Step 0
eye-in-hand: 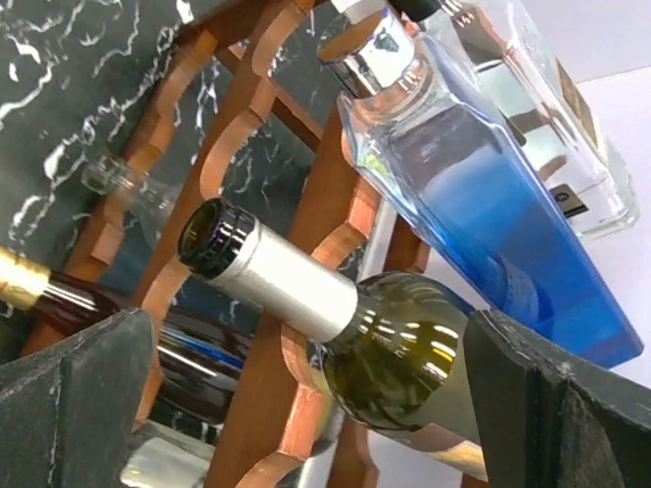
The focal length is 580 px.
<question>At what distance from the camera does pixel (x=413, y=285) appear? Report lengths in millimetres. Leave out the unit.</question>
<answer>252</answer>
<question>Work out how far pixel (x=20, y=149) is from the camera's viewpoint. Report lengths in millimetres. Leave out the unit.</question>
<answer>395</answer>
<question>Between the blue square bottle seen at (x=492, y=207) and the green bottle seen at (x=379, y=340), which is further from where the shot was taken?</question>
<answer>blue square bottle</answer>
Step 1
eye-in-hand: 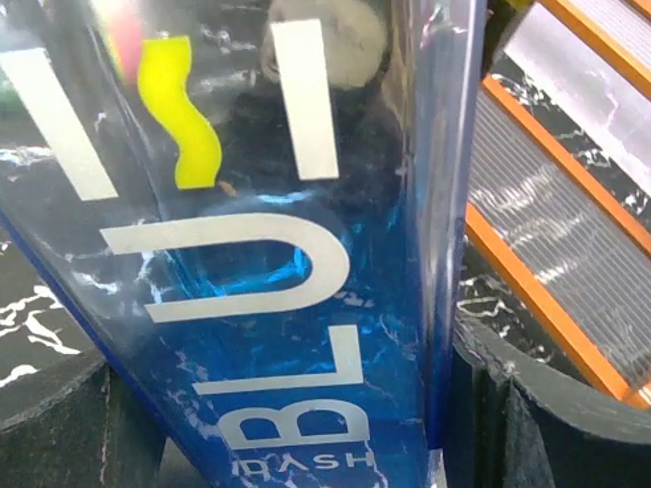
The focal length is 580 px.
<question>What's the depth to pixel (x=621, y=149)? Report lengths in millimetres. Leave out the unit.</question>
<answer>605</answer>
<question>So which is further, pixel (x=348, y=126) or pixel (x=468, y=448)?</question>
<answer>pixel (x=468, y=448)</answer>
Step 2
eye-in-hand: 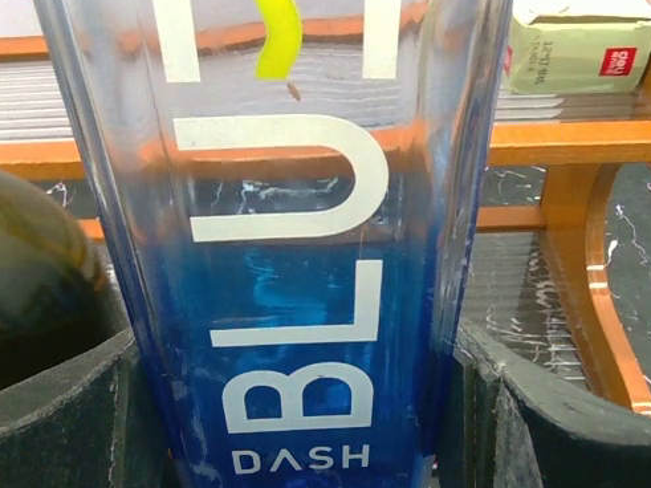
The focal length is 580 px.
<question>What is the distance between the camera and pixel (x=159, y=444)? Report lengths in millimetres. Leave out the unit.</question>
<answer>120</answer>
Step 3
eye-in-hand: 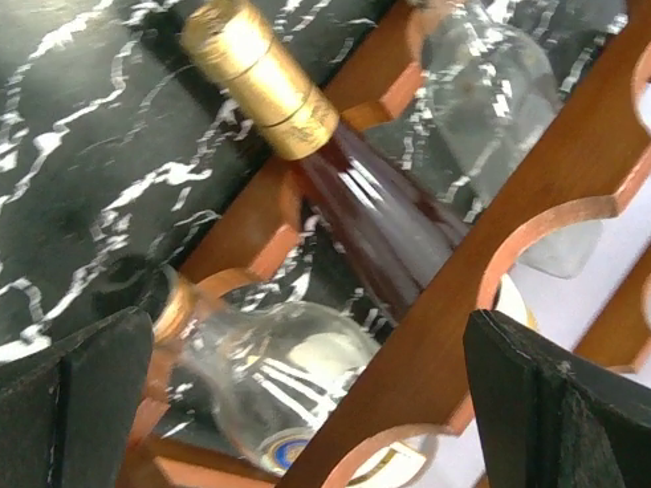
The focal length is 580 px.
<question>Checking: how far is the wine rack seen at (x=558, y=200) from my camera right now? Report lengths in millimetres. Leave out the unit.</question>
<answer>197</answer>
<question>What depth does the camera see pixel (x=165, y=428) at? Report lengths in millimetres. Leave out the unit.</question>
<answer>315</answer>
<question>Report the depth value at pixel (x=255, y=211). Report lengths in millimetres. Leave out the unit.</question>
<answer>264</answer>
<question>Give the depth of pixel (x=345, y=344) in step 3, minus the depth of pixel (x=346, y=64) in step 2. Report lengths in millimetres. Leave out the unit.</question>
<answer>221</answer>
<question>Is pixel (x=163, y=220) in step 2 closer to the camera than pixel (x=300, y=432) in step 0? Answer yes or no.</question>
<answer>yes</answer>
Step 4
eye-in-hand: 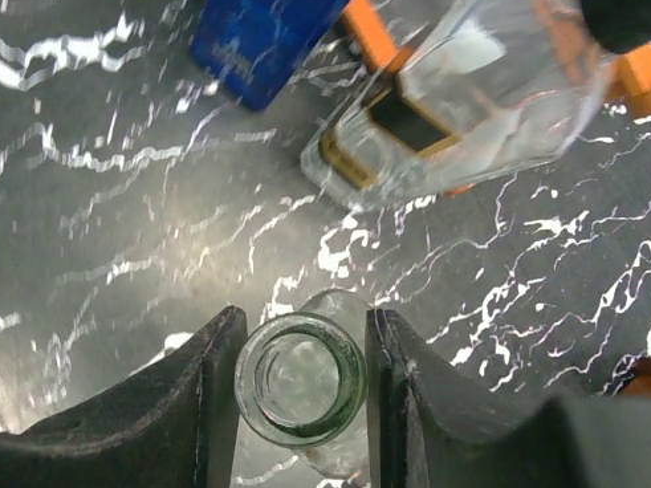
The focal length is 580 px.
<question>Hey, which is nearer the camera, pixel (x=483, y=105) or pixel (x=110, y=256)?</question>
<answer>pixel (x=483, y=105)</answer>
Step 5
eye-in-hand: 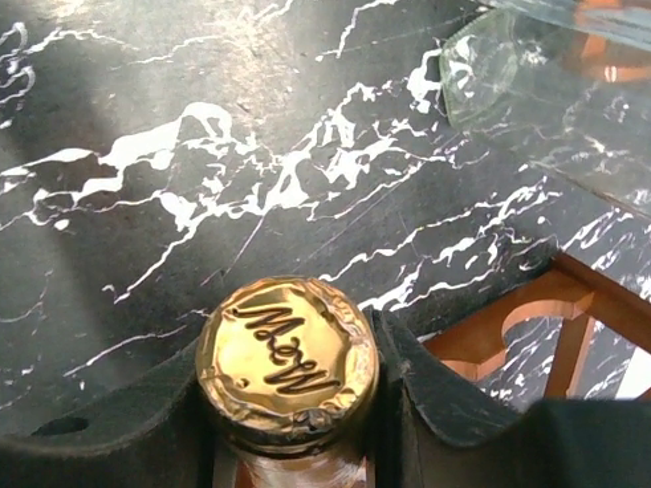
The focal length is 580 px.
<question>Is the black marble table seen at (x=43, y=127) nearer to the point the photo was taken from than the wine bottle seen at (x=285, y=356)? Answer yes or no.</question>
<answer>no</answer>
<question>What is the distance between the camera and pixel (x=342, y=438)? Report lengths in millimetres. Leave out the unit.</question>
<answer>100</answer>
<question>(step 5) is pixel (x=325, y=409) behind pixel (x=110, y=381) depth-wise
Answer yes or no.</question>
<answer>no</answer>
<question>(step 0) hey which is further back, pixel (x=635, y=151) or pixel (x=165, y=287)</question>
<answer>pixel (x=635, y=151)</answer>
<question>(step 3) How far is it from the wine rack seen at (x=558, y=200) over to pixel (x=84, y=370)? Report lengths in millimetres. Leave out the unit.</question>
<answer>159</answer>
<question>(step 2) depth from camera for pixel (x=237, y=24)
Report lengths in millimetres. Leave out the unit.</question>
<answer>71</answer>
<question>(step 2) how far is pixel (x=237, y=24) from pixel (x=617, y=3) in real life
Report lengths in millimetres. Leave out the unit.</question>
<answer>217</answer>
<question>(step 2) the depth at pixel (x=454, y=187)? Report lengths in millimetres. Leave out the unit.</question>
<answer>87</answer>
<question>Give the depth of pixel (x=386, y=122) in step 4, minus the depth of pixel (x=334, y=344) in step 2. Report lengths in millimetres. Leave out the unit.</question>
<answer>160</answer>
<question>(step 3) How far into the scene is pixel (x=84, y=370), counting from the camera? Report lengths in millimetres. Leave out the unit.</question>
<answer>108</answer>
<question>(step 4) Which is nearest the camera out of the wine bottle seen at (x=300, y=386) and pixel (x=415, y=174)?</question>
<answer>wine bottle seen at (x=300, y=386)</answer>
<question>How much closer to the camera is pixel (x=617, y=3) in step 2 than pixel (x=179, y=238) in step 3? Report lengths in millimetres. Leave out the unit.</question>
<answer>40</answer>
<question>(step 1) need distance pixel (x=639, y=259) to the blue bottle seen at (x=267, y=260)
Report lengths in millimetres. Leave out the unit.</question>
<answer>494</answer>
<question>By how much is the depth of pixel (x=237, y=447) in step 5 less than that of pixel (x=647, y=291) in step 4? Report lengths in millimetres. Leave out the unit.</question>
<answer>373</answer>
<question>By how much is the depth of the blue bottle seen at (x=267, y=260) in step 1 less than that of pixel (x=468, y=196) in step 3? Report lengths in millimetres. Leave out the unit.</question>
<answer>340</answer>
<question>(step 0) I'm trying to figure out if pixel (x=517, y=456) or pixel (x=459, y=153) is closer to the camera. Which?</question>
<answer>pixel (x=517, y=456)</answer>
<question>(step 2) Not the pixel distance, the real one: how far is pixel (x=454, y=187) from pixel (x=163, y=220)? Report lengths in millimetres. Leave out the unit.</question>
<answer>44</answer>
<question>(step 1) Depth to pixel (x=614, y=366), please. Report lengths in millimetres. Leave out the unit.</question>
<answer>398</answer>
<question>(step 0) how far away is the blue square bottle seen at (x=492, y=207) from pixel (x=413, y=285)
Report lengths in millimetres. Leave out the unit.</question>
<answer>59</answer>
